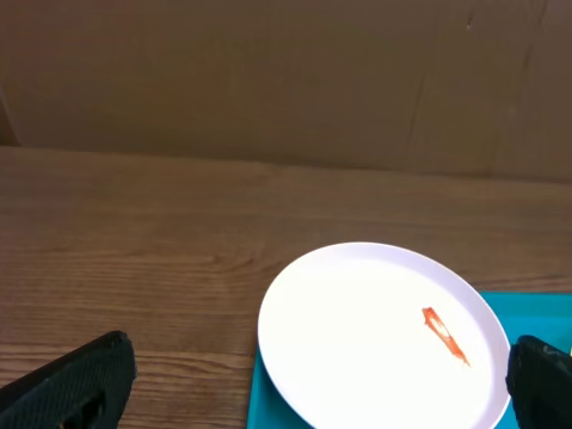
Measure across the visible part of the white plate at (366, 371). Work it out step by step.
Physical size ≈ 18.4 cm
Edge pixels: (258, 335), (505, 335)
Size in pixels = 505 − 258 = 247 px
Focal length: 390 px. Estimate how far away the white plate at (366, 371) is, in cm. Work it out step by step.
Depth = focal length × physical size / size in pixels = 390 × 18.4 / 247 = 29.1 cm
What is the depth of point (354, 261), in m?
0.35
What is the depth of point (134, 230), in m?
0.43
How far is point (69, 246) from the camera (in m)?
0.39
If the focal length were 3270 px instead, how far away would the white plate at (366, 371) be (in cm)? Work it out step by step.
Depth = focal length × physical size / size in pixels = 3270 × 18.4 / 247 = 243.6 cm
